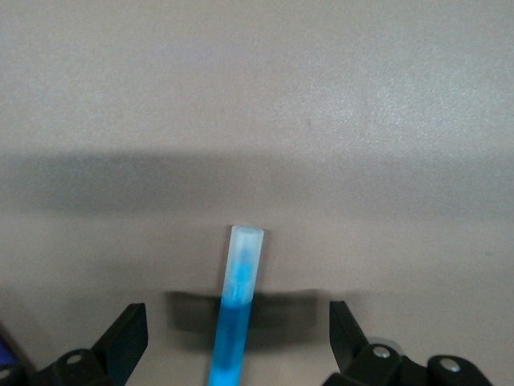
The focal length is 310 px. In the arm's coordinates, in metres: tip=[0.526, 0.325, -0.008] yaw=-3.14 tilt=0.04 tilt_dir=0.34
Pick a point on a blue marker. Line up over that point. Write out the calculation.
Blue marker: pixel (239, 310)
Spot straight below the gripper: (238, 307)
Error right in the picture ≈ 0.002 m
Error up in the picture ≈ 0.006 m
Picture right, in the arm's axes = (cos(yaw), sin(yaw)) = (cos(-3.14), sin(-3.14)) = (-1.000, -0.002)
Picture up, in the arm's axes = (-sin(yaw), cos(yaw)) = (0.002, -1.000)
Move = error right × picture right + error up × picture up = 0.002 × (-1.000, -0.002) + 0.006 × (0.002, -1.000) = (-0.002, -0.006) m
New position = tip + move = (0.526, 0.325) + (-0.002, -0.006) = (0.524, 0.319) m
Distance to move = √((-0.002)² + (-0.006)²) = 0.006 m
Lined up before moving (within 0.02 m)? 0.006 < 0.02, so yes
